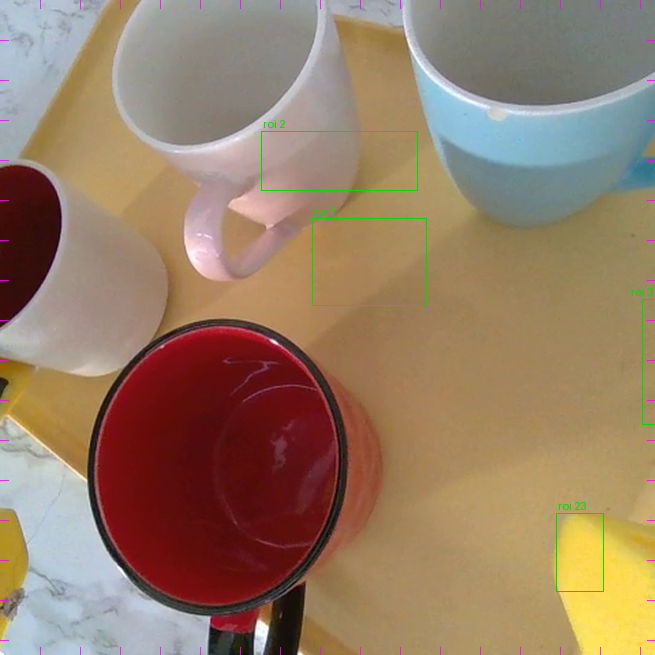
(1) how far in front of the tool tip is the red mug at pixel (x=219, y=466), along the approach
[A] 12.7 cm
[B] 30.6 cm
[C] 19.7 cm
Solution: A
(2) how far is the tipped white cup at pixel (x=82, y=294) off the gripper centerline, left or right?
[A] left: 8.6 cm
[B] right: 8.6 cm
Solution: A
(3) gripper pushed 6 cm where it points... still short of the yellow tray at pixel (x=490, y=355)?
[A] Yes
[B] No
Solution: A
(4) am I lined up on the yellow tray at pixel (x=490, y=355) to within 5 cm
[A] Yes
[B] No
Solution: B
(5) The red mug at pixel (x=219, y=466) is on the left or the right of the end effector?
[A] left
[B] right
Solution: A
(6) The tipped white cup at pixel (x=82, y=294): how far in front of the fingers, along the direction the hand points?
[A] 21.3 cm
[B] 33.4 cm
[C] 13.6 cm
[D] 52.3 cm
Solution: C
